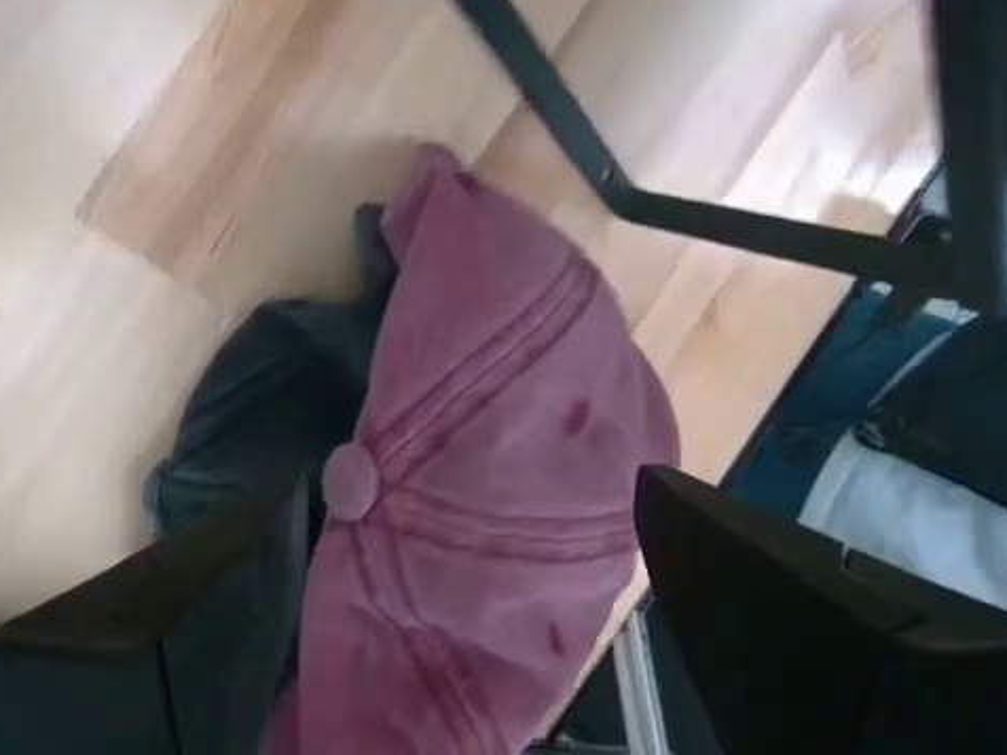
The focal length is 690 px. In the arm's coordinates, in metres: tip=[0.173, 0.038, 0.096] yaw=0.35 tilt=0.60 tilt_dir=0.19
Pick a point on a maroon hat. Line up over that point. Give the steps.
Maroon hat: at (474, 561)
Going straight down, the gripper lands at: (222, 303)
Offset right in the image ~ 0.022 m
Offset up in the image ~ -0.040 m
Image right, in the arm's axes = (cos(yaw), sin(yaw)) = (cos(0.35), sin(0.35)) = (0.939, 0.343)
Image up, in the arm's axes = (-sin(yaw), cos(yaw)) = (-0.343, 0.939)
Move = offset right * image right + offset up * image up = 0.022 * (0.939, 0.343) + (-0.040) * (-0.343, 0.939) = (0.034, -0.030) m
New position = tip + move = (0.173, 0.038) + (0.034, -0.030) = (0.207, 0.008) m
Distance to move = sqrt(0.034**2 + (-0.030)**2) = 0.045 m
Lined up before the move (within 0.02 m)? 0.045 >= 0.02, so no
